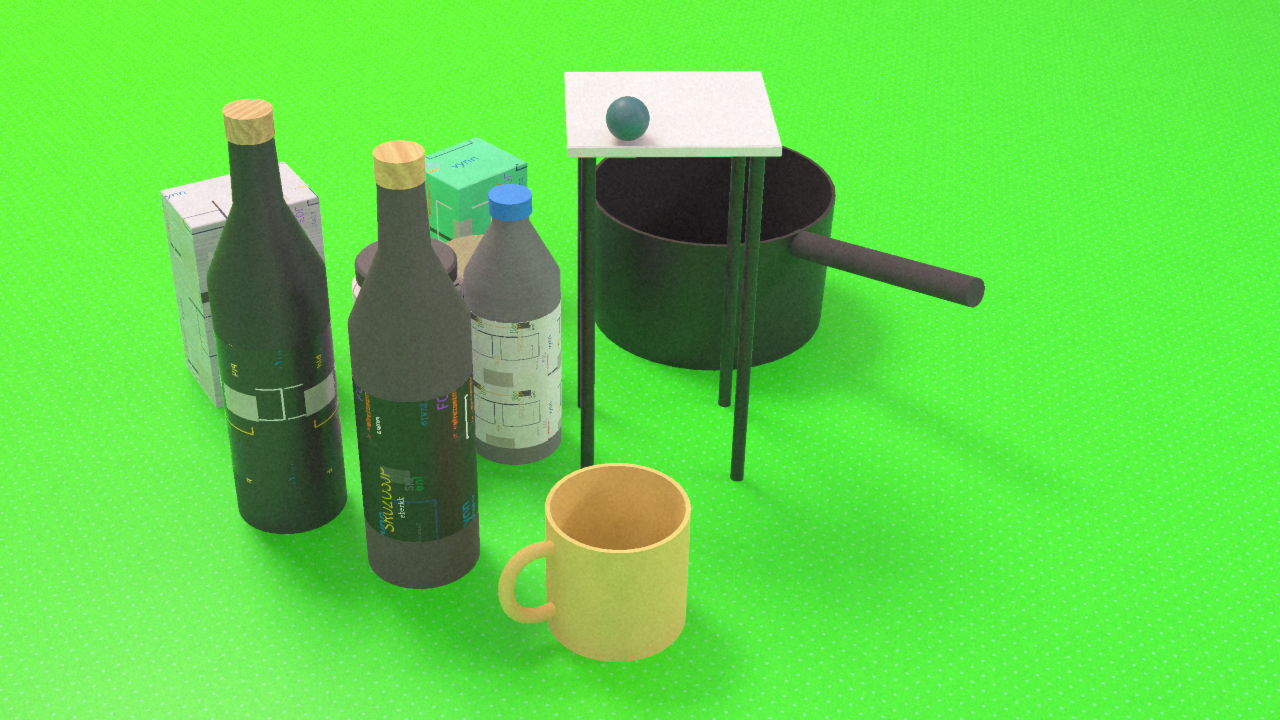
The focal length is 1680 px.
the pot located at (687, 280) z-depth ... 129.2 centimeters.
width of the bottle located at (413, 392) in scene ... 7.4 centimeters.
